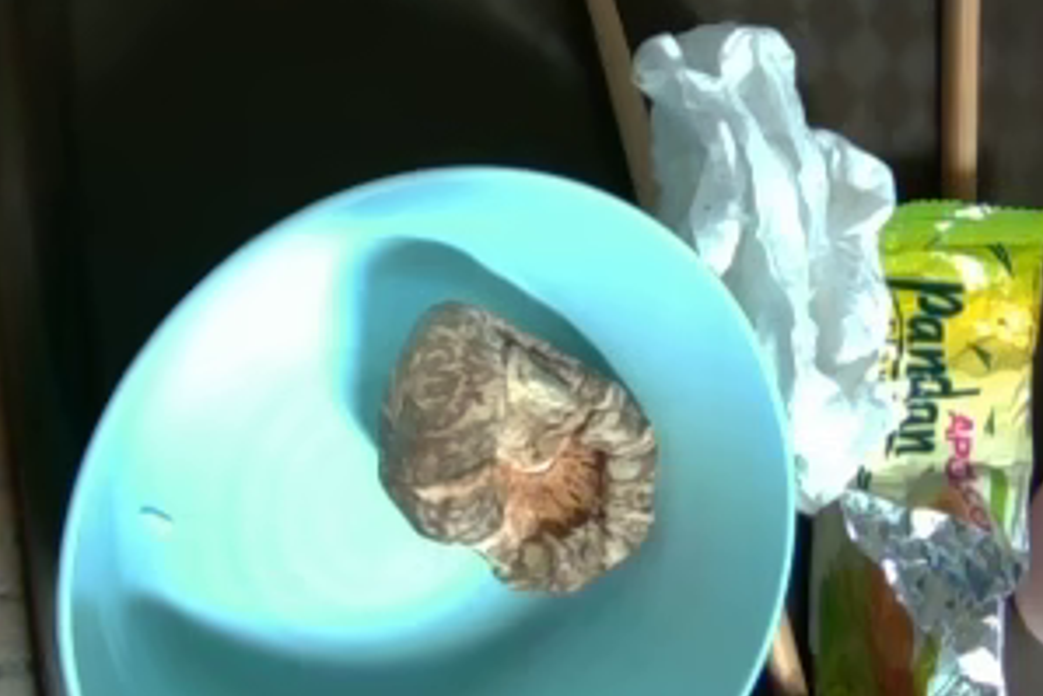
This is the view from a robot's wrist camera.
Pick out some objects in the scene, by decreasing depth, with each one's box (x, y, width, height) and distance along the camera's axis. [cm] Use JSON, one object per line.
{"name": "brown dried flower", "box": [378, 301, 280, 290], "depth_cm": 19.1}
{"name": "crumpled white plastic wrapper", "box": [634, 24, 262, 490], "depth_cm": 18.0}

